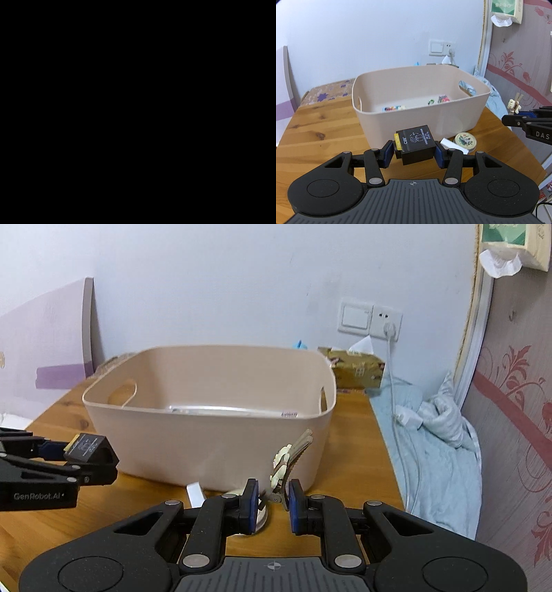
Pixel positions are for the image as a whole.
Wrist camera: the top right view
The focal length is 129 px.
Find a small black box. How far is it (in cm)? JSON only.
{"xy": [416, 145], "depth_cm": 13.1}
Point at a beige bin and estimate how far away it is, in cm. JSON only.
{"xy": [419, 110], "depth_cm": 18.7}
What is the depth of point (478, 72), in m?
0.78
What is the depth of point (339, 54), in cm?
51.2
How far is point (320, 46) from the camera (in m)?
0.44
